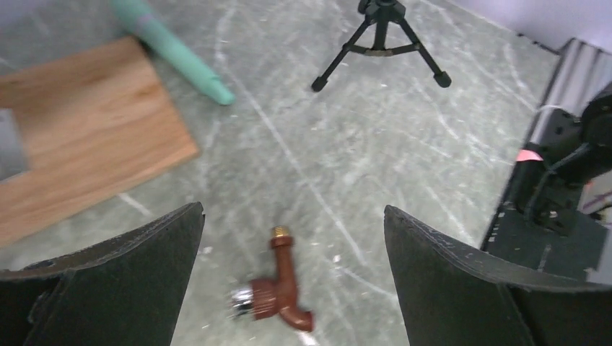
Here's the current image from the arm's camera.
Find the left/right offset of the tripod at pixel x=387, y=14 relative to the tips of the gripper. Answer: 9.4cm to the right
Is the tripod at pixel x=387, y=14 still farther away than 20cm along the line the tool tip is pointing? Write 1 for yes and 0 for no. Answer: 1
